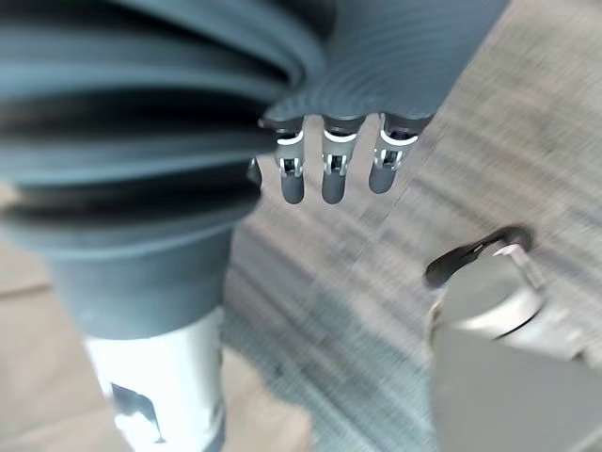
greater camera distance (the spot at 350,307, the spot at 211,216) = The spot at 350,307.
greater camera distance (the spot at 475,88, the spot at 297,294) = The spot at 297,294.
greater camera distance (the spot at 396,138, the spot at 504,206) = The spot at 504,206.
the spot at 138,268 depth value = 58 mm.
